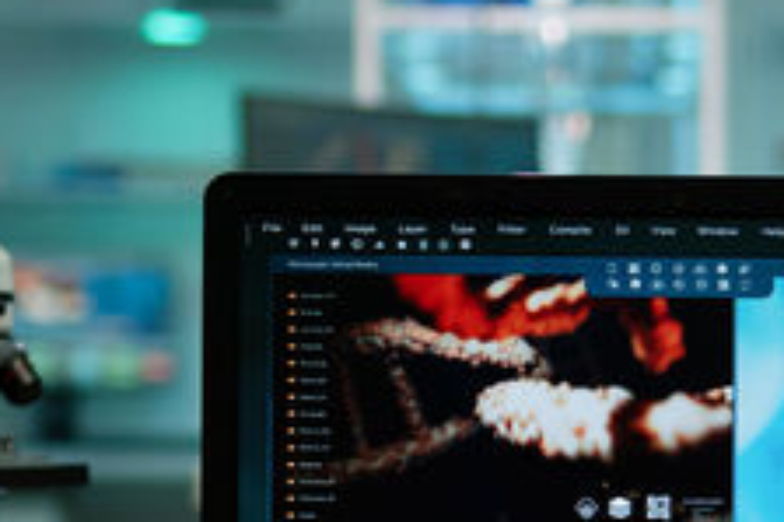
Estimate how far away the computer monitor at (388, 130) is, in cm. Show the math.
Edge pixels: (239, 130), (538, 138)
True span ≈ 36.2 cm
Span in the image = √((538 − 239)² + (138 − 130)²) = 299 px
Focal length ≈ 1590 px
Distance = focal length × true span / span in the image = 1590 × 36.2 / 299 = 192.5 cm
